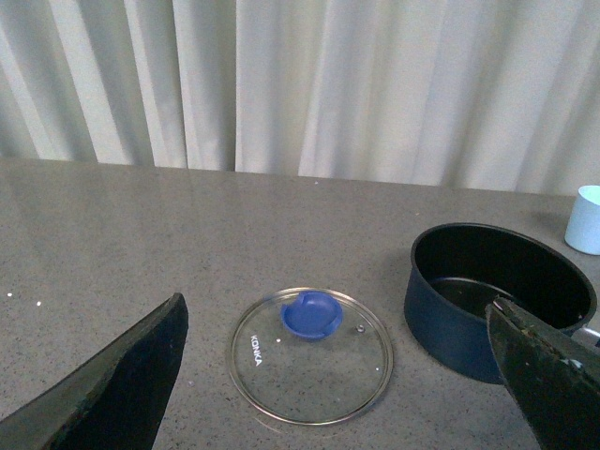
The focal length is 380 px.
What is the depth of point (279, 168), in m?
0.76
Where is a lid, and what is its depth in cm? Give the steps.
Location: (311, 360)
Edges: (228, 356), (392, 356)
Size in the image = 392 - 228 = 164 px
Real size ~ 16.5 cm
Depth = focal length * real size / size in the image = 380 * 16.5 / 164 = 38.2 cm
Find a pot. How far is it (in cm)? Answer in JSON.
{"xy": [467, 264], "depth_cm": 46.8}
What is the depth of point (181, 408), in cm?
32.9
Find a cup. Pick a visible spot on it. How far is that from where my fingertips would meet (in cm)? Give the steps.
Where the fingertips would meet: pixel (331, 309), depth ~ 10.2 cm
Cup: pixel (582, 234), depth ~ 53.9 cm
Ahead = object depth - fingertip depth = 53.9 - 10.2 = 43.7 cm
Right of the fingertips ~ 40.4 cm
Down from the fingertips ~ -1.5 cm
Distance = sqrt(ahead**2 + right**2 + down**2) = sqrt(43.7**2 + 40.4**2 + (-1.5)**2) = 59.5 cm
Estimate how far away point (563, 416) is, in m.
0.07
